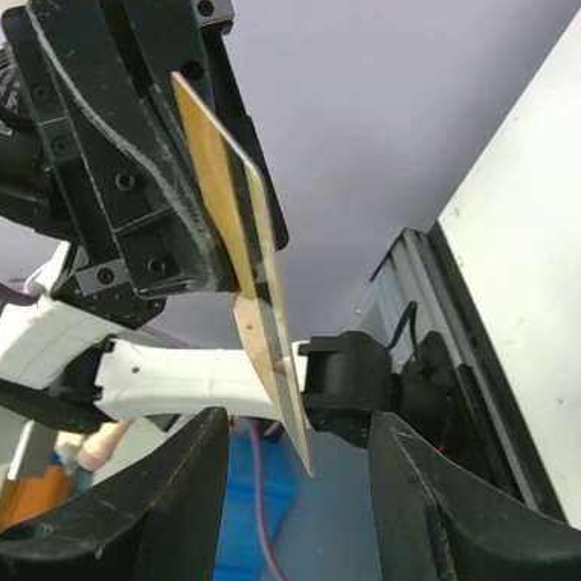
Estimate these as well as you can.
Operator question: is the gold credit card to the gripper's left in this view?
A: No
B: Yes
B: Yes

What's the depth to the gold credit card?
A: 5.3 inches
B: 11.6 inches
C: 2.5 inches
A: 5.3 inches

